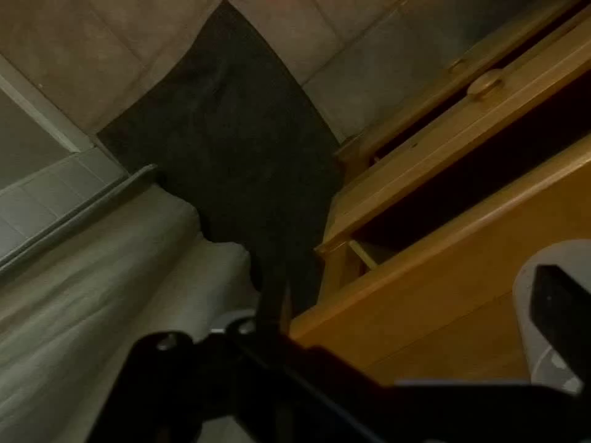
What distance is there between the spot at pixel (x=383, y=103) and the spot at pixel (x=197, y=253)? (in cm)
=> Approximately 69 cm
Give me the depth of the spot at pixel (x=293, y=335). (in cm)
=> Approximately 52 cm
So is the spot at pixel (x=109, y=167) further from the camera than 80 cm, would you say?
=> Yes
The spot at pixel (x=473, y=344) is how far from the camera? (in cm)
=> Approximately 47 cm
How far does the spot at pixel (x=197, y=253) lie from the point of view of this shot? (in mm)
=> Approximately 1375 mm
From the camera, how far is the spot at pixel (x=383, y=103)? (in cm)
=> Approximately 118 cm
